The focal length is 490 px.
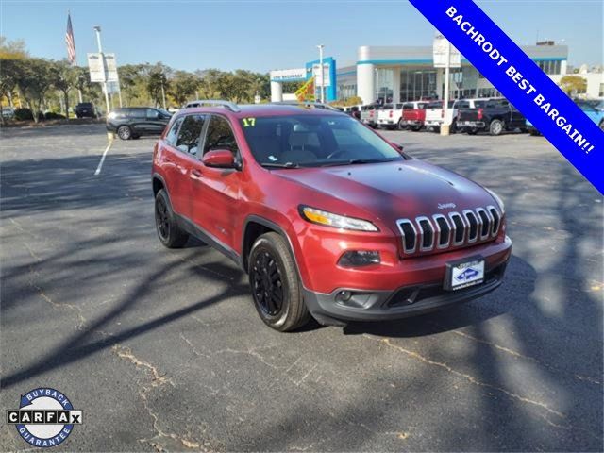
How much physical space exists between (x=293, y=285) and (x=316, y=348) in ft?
1.68

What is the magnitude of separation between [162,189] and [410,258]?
151 inches

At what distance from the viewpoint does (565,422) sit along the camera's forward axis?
2723 mm

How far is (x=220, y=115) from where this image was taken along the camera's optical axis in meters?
4.77

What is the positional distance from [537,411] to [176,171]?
4156 mm

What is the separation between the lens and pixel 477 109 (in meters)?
23.3

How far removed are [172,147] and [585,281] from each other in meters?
4.65

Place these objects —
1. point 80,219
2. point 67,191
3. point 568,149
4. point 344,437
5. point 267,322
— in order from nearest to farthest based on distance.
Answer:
1. point 568,149
2. point 344,437
3. point 267,322
4. point 80,219
5. point 67,191

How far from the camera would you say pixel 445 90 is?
2502cm

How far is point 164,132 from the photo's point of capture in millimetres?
6285

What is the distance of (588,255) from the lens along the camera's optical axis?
18.7ft

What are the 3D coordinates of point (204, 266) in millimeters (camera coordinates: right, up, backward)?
(-1063, -437, -5367)

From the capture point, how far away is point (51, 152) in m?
19.6

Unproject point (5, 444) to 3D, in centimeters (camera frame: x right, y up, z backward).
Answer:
(-158, -117, -263)

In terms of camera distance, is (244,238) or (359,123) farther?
(359,123)

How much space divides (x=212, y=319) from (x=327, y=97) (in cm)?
5240

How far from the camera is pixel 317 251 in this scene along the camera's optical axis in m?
3.22

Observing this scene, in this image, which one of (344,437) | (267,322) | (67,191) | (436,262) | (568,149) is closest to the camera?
(568,149)

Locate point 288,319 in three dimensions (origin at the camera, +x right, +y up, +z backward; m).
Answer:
(-0.10, -0.68, -3.59)

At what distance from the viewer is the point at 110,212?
321 inches

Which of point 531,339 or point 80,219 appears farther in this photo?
point 80,219

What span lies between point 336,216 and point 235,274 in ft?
7.10
